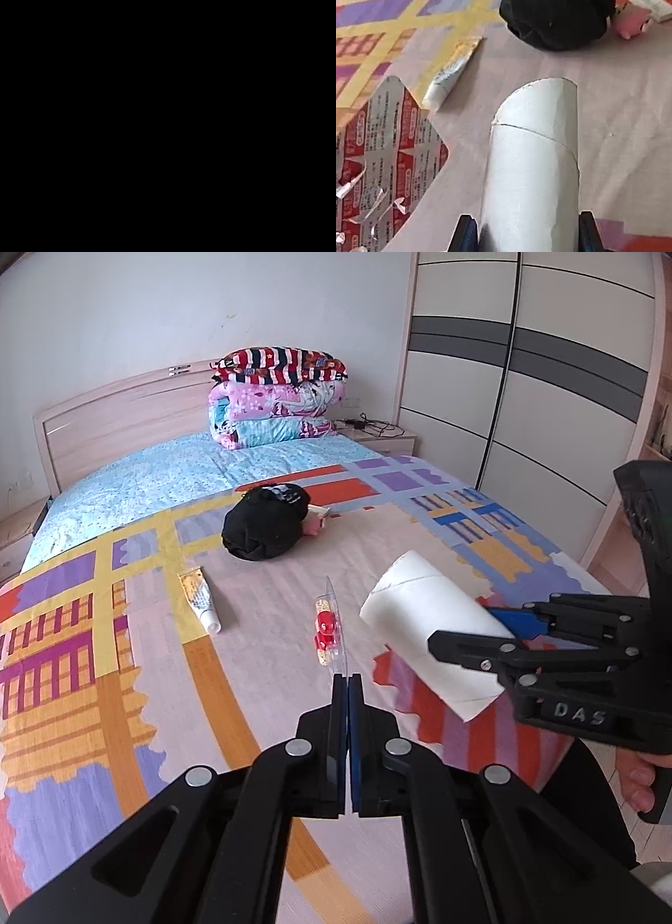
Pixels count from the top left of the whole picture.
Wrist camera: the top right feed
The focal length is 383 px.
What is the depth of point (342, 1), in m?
0.501
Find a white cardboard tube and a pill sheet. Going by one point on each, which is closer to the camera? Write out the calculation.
White cardboard tube: pixel (533, 228), depth ≈ 10.3 cm
Pill sheet: pixel (375, 178), depth ≈ 14.9 cm
Compare the depths: 10.3 < 14.9
Closer to the camera: white cardboard tube
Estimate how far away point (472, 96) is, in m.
0.286
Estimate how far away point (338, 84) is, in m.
0.346
